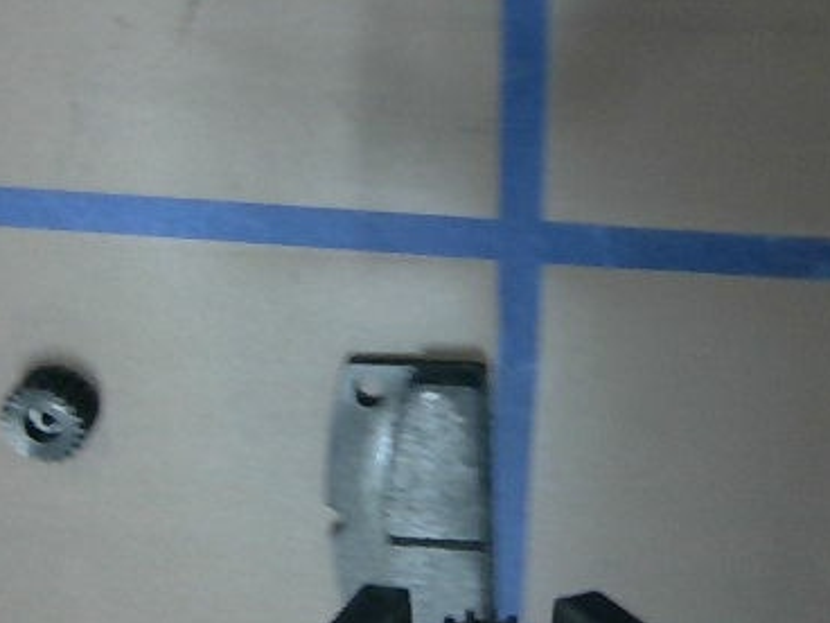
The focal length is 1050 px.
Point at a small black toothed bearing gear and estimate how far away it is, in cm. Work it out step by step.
Pixel: (46, 416)
Opposite edges: (27, 456), (69, 371)
Apparent span = √((69 − 27)² + (456 − 371)²) = 95 px
Real span ≈ 2.3 cm
Distance from the camera = focal length × real span ÷ apparent span = 1050 × 2.3 ÷ 95 = 25.4 cm
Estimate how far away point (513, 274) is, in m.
0.240
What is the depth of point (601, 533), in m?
0.262
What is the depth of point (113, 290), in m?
0.251
